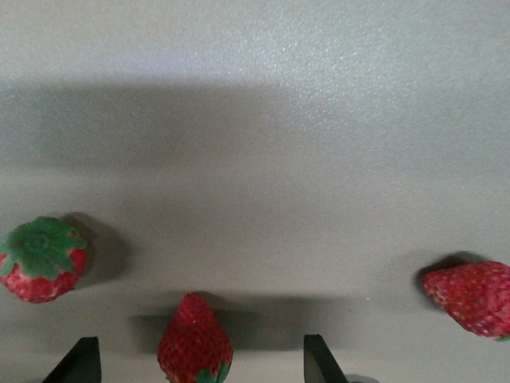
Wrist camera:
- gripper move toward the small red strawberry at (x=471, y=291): Right by 103 millimeters / up by 36 millimeters / back by 32 millimeters.
